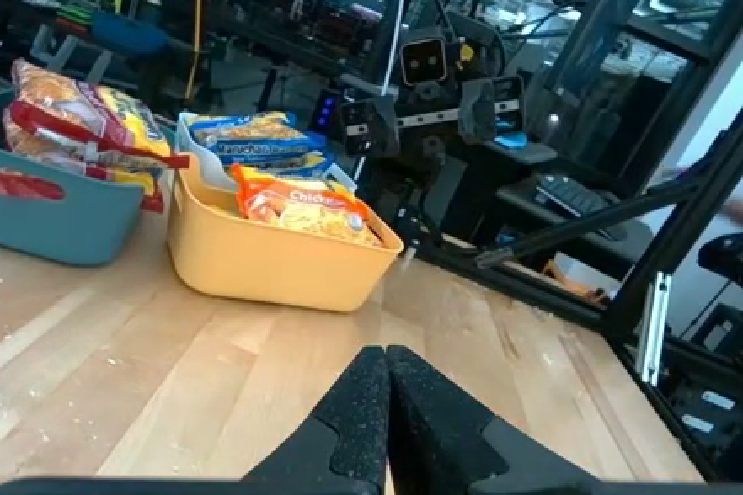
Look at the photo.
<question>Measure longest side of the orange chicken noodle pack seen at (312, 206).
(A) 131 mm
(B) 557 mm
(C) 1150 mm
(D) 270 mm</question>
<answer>A</answer>
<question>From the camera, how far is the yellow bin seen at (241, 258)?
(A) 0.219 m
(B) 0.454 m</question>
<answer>B</answer>
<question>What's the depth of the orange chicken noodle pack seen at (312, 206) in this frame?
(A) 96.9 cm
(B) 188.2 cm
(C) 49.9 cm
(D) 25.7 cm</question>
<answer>C</answer>
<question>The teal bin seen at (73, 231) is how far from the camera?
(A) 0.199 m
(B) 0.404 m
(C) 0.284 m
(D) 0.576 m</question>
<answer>B</answer>
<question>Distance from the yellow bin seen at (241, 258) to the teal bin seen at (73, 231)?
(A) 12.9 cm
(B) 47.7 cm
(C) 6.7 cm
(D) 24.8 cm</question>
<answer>A</answer>
